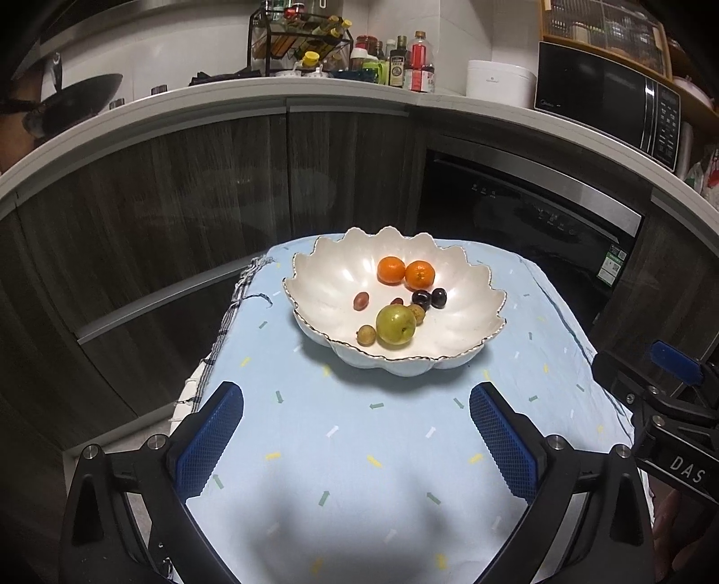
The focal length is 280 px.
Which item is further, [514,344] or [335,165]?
[335,165]

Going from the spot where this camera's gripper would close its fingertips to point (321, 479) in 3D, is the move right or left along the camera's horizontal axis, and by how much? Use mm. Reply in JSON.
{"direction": "left", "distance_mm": 30}

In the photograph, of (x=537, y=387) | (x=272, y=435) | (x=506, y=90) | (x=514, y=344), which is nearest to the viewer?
(x=272, y=435)

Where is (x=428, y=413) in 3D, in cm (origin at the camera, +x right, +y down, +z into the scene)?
(7.6, 11.4, 26.8)

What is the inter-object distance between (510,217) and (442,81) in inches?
21.58

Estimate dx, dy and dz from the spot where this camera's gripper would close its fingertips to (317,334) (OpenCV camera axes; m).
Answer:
(-0.037, -0.006, 0.142)

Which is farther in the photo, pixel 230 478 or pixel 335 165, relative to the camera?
pixel 335 165

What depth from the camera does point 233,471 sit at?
20.3cm

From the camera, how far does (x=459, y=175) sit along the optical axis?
638mm

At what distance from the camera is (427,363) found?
24.5cm

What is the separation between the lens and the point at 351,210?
2.319 ft

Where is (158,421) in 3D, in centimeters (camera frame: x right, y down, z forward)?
(-59.8, 35.2, 62.5)

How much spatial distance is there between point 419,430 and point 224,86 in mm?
590

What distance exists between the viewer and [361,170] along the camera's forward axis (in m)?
0.65

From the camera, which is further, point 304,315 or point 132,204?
point 132,204

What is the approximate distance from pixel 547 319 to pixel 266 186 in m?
0.60

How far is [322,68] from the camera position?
2.155 feet

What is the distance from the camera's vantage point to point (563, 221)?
1.506 feet

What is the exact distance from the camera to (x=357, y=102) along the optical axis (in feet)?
1.71

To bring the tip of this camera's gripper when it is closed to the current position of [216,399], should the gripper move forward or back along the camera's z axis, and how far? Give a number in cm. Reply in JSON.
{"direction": "back", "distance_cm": 4.1}

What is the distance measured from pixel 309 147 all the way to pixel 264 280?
12.77 inches

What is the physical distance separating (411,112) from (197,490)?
84.4cm

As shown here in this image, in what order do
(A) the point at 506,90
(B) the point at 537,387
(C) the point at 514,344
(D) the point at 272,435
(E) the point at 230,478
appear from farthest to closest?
(A) the point at 506,90
(C) the point at 514,344
(B) the point at 537,387
(D) the point at 272,435
(E) the point at 230,478

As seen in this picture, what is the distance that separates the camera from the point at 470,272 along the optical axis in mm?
395

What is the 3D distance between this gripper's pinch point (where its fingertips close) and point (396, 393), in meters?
0.17

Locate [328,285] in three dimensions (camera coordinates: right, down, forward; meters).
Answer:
(-0.040, -0.030, 0.405)

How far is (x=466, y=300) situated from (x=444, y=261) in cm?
7.8
